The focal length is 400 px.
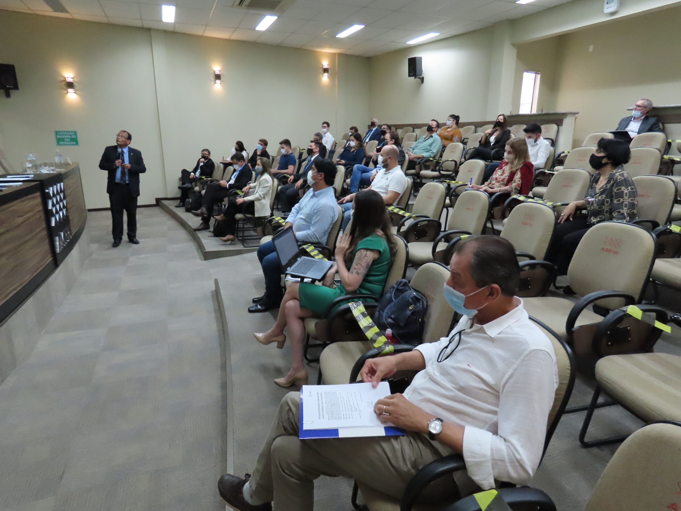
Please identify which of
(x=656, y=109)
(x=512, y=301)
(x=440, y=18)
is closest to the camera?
(x=512, y=301)

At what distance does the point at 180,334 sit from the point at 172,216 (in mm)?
4849

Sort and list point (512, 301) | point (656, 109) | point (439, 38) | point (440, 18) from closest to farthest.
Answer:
point (512, 301) < point (656, 109) < point (440, 18) < point (439, 38)

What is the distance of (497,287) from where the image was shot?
107 centimetres

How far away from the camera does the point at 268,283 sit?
3.04 m

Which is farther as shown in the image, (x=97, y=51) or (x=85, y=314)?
(x=97, y=51)

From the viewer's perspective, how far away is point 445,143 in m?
6.88

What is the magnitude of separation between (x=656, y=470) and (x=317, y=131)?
996 cm

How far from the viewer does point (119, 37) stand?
24.5 feet

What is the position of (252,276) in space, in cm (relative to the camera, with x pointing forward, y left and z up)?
(393, 87, -21)

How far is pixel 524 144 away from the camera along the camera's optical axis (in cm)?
379

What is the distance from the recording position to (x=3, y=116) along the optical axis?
701 cm

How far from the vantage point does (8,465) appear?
5.92ft

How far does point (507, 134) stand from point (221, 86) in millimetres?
6104

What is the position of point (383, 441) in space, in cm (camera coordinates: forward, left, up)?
(108, -12, -51)

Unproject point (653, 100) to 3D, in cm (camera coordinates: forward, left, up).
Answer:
(662, -520, 258)

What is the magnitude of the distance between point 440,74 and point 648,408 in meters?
8.48

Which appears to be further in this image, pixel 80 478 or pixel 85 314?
pixel 85 314

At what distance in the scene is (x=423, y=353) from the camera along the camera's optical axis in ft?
4.53

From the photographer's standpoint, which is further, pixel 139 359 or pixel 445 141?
pixel 445 141

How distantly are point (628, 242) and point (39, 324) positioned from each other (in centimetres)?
384

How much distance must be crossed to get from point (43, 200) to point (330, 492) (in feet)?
11.3

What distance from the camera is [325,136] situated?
893cm
